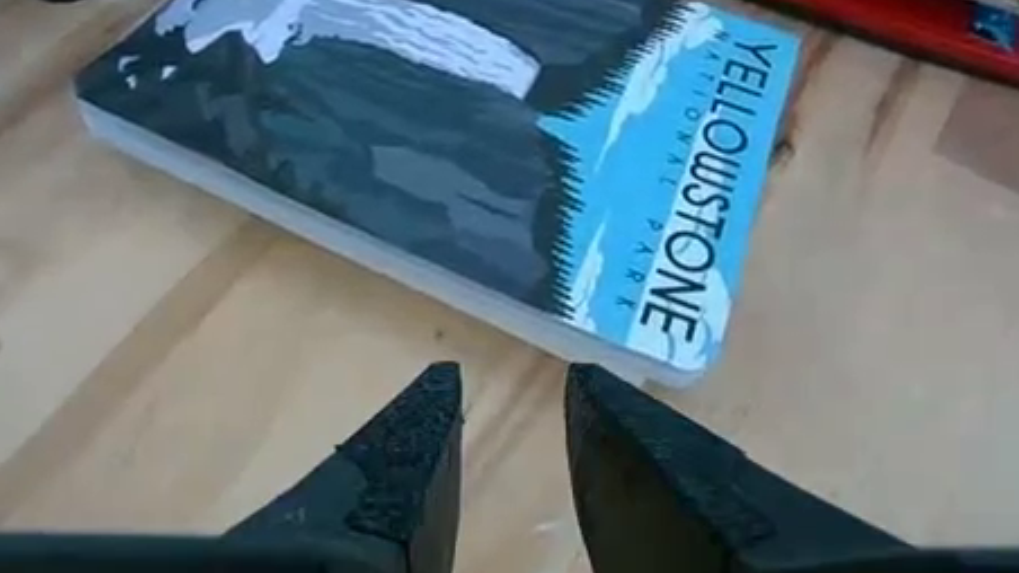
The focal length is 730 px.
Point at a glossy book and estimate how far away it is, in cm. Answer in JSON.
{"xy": [442, 118], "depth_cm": 24.2}
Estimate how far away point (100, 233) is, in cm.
24.7
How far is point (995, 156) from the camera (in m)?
0.280
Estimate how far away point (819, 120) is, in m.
0.286
